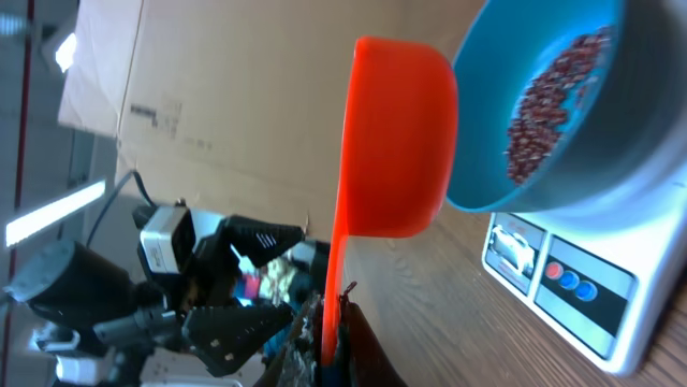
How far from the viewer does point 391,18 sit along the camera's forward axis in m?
0.933

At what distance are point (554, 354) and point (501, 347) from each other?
0.057 meters

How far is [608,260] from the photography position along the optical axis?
0.687ft

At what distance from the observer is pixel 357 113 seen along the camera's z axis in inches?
3.51

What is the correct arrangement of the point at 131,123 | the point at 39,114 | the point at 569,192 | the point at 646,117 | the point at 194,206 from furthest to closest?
the point at 39,114 > the point at 194,206 > the point at 131,123 > the point at 569,192 > the point at 646,117

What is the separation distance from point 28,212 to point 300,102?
390.9 centimetres

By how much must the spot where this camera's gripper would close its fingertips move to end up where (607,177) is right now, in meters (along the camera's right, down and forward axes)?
(0.142, -0.042, 0.090)

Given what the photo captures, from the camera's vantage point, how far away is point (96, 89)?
0.951 m

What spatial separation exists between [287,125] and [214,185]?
29.3 cm

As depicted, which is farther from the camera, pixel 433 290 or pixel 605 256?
pixel 433 290

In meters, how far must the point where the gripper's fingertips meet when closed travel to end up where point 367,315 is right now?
0.611

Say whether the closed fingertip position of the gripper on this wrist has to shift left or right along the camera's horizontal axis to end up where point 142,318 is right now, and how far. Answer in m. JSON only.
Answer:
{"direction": "left", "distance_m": 0.177}

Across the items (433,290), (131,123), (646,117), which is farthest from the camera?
(131,123)

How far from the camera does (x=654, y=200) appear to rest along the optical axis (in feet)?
0.624

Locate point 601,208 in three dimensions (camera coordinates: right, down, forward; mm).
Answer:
(158, 10, 209)

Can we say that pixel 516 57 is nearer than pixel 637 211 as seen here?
No

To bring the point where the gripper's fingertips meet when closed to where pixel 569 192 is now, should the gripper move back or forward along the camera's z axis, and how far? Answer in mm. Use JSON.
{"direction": "forward", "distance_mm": 95}

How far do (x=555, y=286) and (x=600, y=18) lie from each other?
0.600 feet

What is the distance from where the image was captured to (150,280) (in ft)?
0.972

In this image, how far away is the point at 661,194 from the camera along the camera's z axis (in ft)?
0.615

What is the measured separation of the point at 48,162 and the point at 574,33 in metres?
4.346

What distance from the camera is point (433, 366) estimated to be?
0.405 meters

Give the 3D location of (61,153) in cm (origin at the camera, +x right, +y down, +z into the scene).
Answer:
(-270.6, -37.4, 334.8)

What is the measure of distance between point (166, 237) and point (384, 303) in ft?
1.384

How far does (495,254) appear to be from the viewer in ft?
1.051

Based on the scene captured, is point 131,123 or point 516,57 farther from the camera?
point 131,123

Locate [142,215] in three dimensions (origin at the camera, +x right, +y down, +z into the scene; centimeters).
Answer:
(-16.7, 2.0, 29.3)
